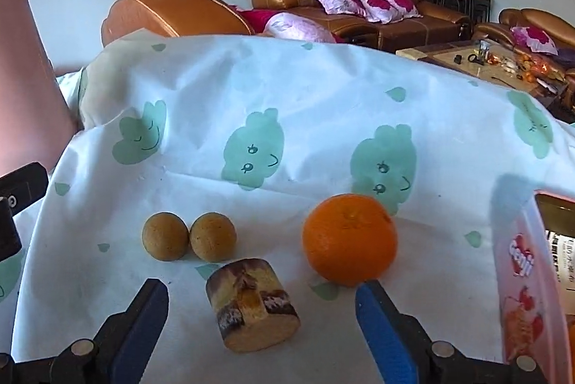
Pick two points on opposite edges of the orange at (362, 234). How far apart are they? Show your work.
True span ≈ 4.5 cm
Edge pixels: (304, 253), (394, 225)
Span in the image = √((394 - 304)² + (253 - 225)²) = 94 px
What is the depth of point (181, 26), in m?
0.933
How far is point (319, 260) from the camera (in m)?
0.145
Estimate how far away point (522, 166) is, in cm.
16.0
